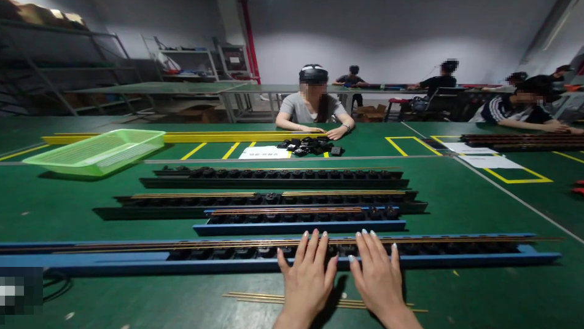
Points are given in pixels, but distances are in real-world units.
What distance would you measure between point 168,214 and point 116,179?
0.373 metres

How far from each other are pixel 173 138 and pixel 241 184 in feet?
2.196

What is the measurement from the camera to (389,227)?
469mm

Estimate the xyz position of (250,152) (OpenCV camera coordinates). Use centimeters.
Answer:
(-19.2, -8.5, 97.8)

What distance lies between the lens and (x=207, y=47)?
532.6cm

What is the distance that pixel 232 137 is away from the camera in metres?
1.127

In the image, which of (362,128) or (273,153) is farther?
(362,128)

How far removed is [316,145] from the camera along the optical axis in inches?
36.72

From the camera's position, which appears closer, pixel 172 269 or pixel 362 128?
pixel 172 269

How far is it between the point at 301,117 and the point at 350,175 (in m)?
0.943

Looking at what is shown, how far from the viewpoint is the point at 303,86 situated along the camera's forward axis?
127.7 cm

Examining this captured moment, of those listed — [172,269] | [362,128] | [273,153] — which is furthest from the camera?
[362,128]

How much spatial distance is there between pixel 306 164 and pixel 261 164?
0.189 m

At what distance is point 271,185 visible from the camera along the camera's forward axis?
0.664 m

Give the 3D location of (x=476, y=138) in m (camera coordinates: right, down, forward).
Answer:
(1.071, -0.193, 0.940)

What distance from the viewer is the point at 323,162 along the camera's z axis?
0.822 meters

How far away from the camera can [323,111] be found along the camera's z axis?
1.357 m

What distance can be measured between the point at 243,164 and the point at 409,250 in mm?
676

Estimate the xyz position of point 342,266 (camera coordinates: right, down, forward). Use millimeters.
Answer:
(112, 293, 436)

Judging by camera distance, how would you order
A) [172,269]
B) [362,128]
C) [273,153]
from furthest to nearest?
[362,128] > [273,153] > [172,269]

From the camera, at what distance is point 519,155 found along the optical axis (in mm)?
793

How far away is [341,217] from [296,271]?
18.4cm
